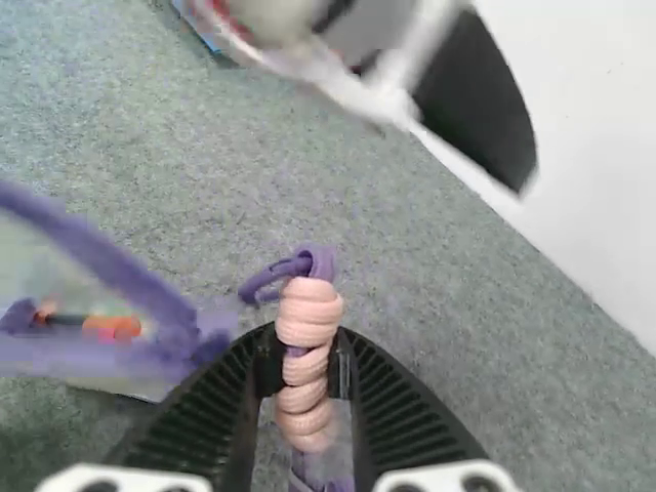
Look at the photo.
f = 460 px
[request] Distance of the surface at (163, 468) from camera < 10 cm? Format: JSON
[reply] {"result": true}
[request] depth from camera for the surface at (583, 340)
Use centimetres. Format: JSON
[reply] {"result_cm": 44.6}
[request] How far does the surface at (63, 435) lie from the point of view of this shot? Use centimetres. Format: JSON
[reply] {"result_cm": 27.0}
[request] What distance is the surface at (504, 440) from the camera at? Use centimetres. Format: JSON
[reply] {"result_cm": 35.5}
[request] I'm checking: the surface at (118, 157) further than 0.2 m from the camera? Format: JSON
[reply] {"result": true}
